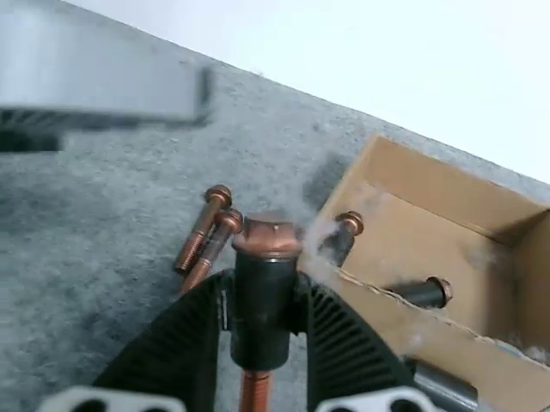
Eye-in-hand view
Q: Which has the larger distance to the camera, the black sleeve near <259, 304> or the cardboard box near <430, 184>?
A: The cardboard box.
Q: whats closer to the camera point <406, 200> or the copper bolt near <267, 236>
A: The copper bolt near <267, 236>.
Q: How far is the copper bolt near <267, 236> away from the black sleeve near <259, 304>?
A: 2.0 centimetres.
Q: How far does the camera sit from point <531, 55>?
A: 39.3 centimetres.
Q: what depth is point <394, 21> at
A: 41.6 centimetres.
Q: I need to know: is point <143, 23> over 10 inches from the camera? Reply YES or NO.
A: YES.
